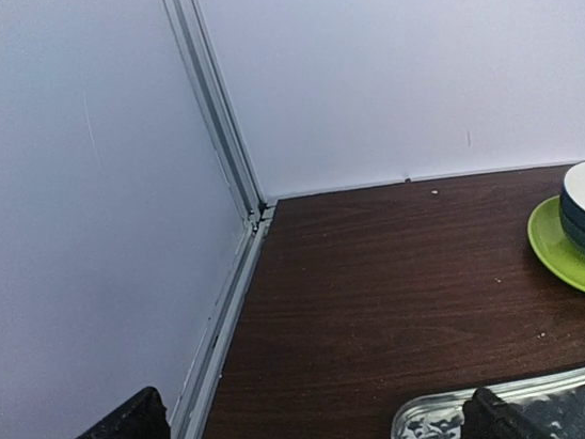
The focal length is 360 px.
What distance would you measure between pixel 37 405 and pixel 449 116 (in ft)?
1.64

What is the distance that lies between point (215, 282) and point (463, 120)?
1.207ft

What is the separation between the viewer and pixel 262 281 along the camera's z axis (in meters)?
0.36

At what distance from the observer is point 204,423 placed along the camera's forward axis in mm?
236

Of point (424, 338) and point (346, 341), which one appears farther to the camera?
point (346, 341)

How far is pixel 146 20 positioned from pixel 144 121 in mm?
119

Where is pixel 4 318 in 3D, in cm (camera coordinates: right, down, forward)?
(-16.3, 5.4, 15.4)

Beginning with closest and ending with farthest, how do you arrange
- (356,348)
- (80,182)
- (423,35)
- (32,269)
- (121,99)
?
1. (32,269)
2. (80,182)
3. (356,348)
4. (121,99)
5. (423,35)

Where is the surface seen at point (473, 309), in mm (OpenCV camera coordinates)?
(144, 71, 256)

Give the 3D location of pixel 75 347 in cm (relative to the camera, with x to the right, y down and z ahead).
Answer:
(-14.6, 8.4, 20.0)

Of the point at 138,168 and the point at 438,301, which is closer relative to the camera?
the point at 438,301

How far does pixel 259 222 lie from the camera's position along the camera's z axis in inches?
18.68

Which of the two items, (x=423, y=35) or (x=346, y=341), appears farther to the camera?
(x=423, y=35)

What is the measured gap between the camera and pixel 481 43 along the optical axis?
36.0 centimetres

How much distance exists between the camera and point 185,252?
0.36 meters

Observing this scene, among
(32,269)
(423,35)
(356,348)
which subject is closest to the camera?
(32,269)

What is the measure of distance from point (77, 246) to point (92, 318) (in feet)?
0.17

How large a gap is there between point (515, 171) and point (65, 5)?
516 millimetres

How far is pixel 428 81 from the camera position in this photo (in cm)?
40.0

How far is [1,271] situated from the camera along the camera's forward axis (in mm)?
158

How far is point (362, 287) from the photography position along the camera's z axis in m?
0.31

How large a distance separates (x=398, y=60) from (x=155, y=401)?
1.392ft

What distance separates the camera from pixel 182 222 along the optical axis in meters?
0.36
